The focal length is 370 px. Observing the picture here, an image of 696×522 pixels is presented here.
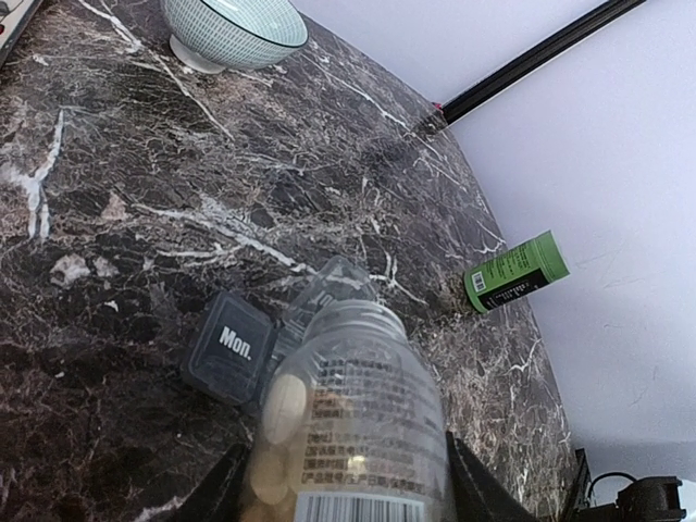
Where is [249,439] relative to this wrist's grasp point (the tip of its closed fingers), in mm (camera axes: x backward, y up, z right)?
(-53, -22, -41)

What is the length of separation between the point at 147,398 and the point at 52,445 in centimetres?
4.2

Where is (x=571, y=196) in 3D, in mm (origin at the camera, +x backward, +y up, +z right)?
(-576, 120, 419)

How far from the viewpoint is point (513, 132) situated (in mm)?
654

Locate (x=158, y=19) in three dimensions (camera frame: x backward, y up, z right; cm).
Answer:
(-21.1, 17.8, -13.2)

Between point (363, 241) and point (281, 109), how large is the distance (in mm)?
122

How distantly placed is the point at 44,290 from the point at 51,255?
0.01m

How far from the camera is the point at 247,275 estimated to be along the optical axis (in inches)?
7.22

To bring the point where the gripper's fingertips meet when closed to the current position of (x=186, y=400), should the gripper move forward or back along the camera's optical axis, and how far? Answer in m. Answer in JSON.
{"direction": "forward", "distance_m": 0.041}

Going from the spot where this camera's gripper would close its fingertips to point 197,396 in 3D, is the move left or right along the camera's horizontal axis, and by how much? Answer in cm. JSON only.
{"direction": "left", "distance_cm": 6.0}

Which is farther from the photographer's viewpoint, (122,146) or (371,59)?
(371,59)

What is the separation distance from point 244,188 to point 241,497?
171 mm

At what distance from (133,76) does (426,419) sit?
224 mm

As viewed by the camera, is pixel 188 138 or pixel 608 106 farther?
pixel 608 106

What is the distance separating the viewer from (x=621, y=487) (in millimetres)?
461

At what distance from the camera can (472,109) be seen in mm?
711

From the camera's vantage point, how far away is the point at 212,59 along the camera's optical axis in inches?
7.70

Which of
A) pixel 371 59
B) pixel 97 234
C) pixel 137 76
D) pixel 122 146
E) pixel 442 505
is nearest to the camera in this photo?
pixel 442 505

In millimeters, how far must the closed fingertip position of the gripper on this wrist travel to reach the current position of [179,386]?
78

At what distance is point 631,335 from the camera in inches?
19.37

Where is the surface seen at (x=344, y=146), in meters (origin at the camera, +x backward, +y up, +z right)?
(-0.317, 0.102, 0.005)

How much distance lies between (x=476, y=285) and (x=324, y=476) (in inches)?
13.18

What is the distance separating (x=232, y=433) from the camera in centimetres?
14.0

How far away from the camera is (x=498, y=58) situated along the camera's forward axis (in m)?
0.61

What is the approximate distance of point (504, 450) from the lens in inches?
11.72

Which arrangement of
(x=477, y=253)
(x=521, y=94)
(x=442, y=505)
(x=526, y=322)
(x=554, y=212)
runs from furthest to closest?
(x=521, y=94) → (x=554, y=212) → (x=526, y=322) → (x=477, y=253) → (x=442, y=505)

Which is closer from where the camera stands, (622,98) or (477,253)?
(477,253)
